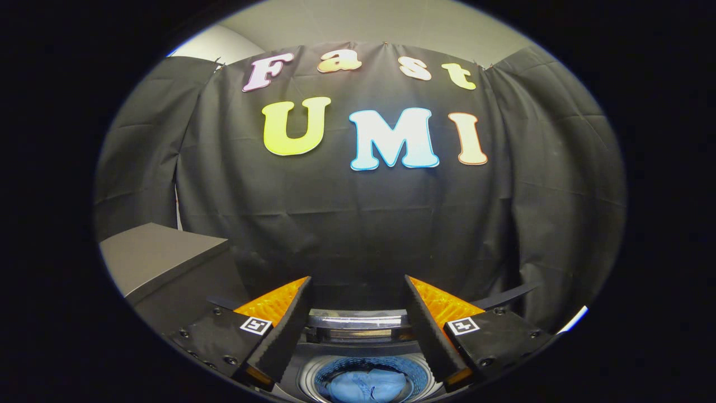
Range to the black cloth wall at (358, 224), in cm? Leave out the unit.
72.7
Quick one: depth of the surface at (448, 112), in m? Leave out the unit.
0.648
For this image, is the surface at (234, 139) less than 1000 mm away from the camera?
Yes
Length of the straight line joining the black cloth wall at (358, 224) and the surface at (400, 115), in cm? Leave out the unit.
55.5
